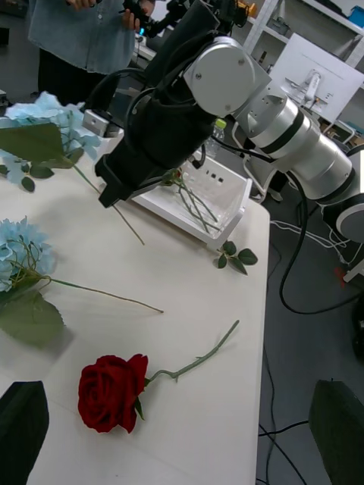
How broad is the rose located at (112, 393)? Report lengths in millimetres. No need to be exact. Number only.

73

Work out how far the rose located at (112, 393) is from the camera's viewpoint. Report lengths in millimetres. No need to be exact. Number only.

333

